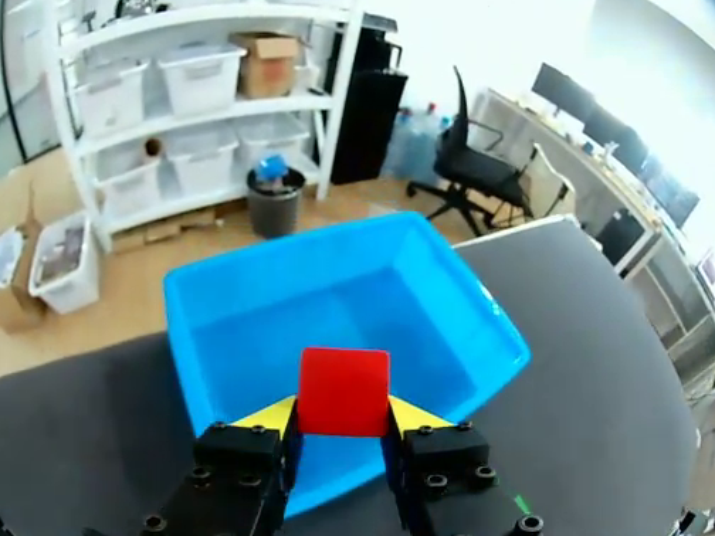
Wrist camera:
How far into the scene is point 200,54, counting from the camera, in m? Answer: 0.73 m
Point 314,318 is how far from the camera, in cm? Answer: 26 cm
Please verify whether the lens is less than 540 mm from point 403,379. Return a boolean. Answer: true
